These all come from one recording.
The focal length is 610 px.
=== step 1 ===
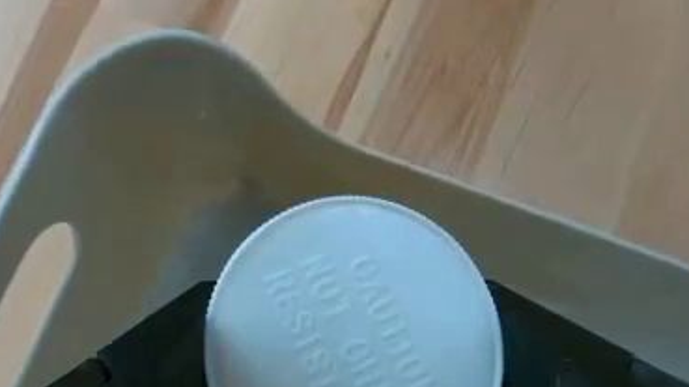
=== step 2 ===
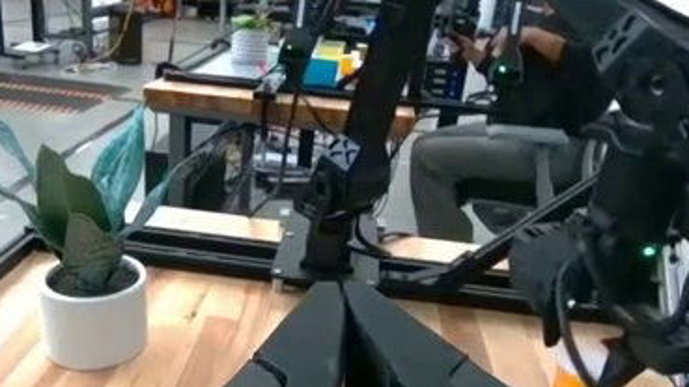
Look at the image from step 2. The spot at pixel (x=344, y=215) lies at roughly 714 millimetres from the camera.
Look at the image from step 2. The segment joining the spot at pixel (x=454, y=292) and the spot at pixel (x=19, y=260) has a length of 530 millimetres.
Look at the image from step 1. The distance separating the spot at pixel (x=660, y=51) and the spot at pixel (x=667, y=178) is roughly 43 millimetres.
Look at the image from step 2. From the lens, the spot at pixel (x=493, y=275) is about 777 millimetres away.
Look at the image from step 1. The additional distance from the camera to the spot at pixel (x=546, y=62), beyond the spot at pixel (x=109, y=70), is 97 millimetres.
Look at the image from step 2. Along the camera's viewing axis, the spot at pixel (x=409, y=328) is 85 millimetres out.
